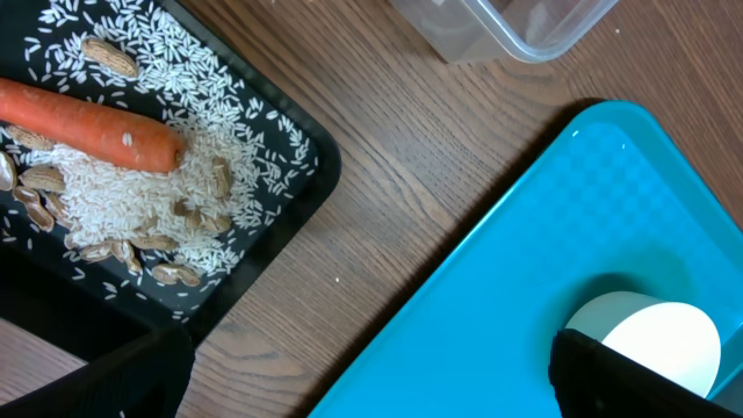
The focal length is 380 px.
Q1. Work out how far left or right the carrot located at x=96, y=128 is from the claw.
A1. Left: 0.144 m.

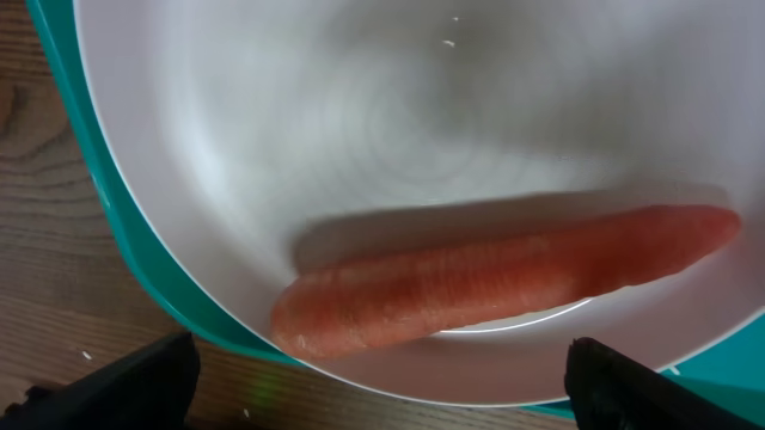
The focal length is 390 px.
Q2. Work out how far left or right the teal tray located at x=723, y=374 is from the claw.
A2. Right: 0.113 m.

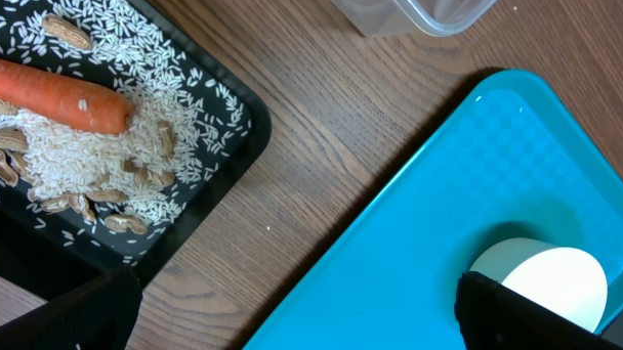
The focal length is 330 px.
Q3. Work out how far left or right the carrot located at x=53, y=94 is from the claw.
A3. Left: 0.146 m.

